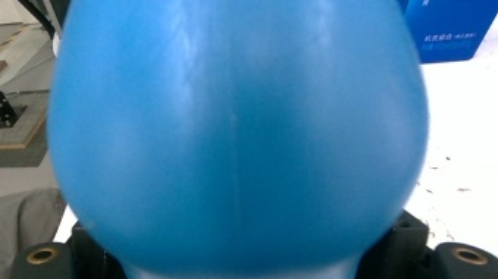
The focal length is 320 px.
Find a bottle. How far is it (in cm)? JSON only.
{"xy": [237, 113], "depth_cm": 4.1}
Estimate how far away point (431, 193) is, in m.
0.220
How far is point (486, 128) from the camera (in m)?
0.260
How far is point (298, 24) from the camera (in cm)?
4.0
